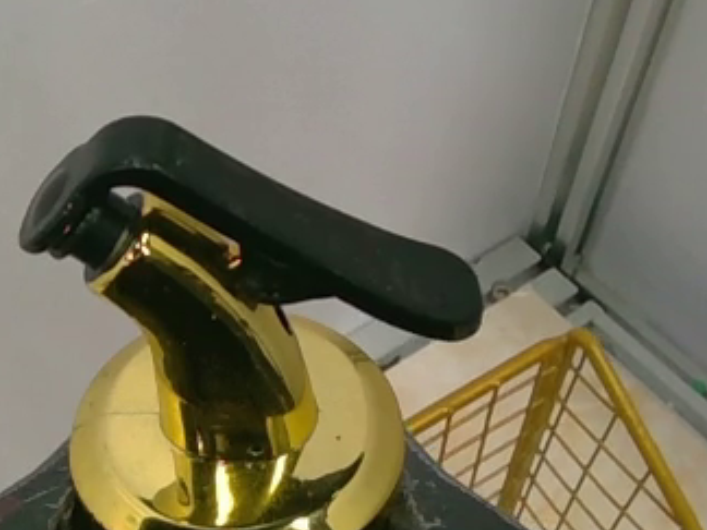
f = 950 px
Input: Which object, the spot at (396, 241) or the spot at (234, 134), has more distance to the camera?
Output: spot at (234, 134)
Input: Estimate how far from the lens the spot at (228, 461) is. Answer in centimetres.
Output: 9.5
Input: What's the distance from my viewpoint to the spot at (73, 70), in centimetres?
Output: 30.3
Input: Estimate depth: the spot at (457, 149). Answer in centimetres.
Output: 48.2
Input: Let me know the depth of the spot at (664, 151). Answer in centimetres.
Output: 51.0
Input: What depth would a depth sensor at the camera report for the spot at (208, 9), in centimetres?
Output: 32.4
